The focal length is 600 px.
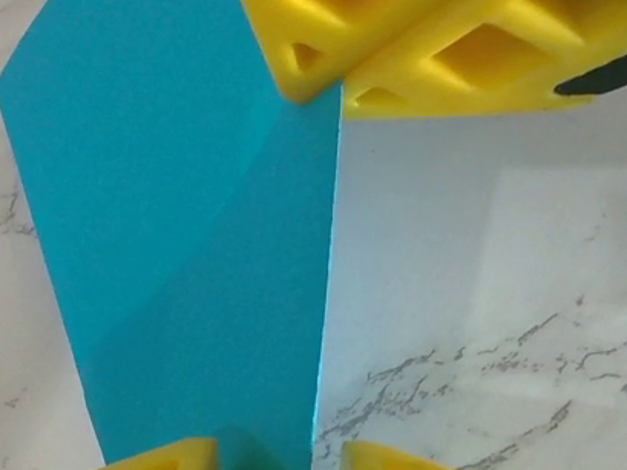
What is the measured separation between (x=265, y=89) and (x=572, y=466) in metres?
0.088

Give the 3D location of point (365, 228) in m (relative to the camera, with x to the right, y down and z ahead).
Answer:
(0.012, -0.001, 0.142)

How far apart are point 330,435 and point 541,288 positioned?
0.054 meters

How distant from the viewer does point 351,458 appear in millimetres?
81

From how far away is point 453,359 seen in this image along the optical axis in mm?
124

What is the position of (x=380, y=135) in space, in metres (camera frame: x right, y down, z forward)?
(0.017, -0.025, 0.154)

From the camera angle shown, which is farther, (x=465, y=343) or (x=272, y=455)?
(x=465, y=343)

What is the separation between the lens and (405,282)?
134 millimetres

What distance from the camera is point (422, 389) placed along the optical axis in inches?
4.82

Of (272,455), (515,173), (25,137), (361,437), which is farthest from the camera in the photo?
(25,137)

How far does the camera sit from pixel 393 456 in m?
0.082

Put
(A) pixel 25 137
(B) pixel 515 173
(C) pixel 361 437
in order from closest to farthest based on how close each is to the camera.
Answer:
(C) pixel 361 437, (B) pixel 515 173, (A) pixel 25 137

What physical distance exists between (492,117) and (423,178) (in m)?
0.023

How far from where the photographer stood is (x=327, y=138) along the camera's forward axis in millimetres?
85

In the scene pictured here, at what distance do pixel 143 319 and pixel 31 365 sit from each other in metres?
0.040

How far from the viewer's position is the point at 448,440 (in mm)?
117

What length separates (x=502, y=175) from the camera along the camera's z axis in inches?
5.59

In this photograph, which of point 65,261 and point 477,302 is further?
point 65,261

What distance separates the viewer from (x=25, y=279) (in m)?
0.156

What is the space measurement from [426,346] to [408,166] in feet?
0.149

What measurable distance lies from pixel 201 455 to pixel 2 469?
81 millimetres

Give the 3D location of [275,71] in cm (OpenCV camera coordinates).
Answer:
(-0.5, -2.1, 8.0)
